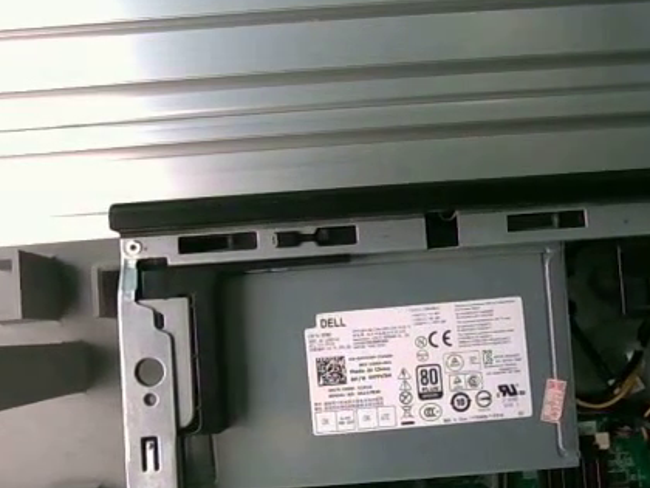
Question: What's the range from the camera to point (x=500, y=402)?
Answer: It's 0.208 metres away.

Question: Of point (x=421, y=116) and the white label near (x=390, y=367), which sits deeper in the scene?
Answer: The farther one is point (x=421, y=116).

Question: Please compute the straight-line distance between the white label near (x=390, y=367) and point (x=500, y=402).
Answer: Roughly 0.041 metres.

Question: Give the depth of point (x=328, y=67) relative to the camera.
Answer: Its depth is about 0.394 metres.

